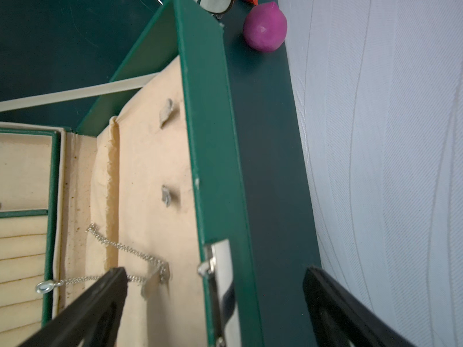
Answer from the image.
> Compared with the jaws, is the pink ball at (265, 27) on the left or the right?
Right.
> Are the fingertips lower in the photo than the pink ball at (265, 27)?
Yes.
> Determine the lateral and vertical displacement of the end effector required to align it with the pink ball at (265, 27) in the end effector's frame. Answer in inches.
Right 3.6 in; up 5.7 in.
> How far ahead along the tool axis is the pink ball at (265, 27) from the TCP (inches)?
14.5 in.
